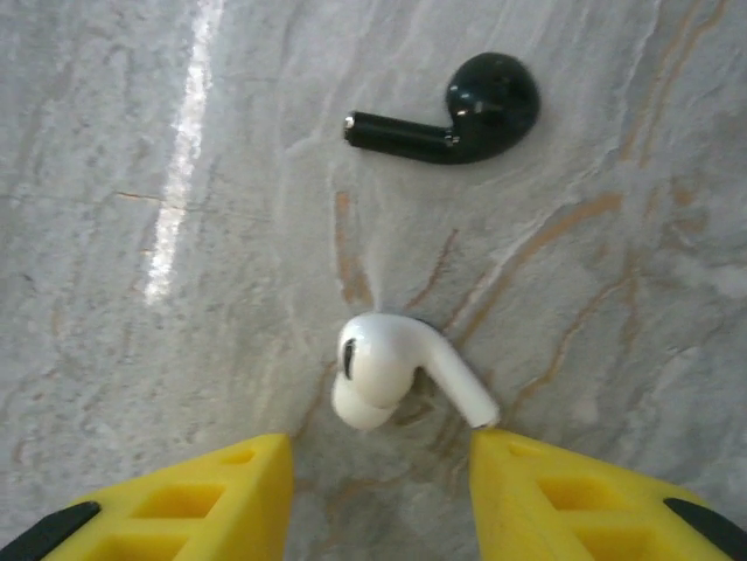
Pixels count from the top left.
Query: Going from the top of the image toward the bottom, which do you get to later: the white earbud near (382, 350) or the black earbud near (491, 94)?
Result: the white earbud
Query: Nudging the black earbud near (491, 94) so it sits further from the image's vertical centre line means moving it which way, left or right?
Result: right
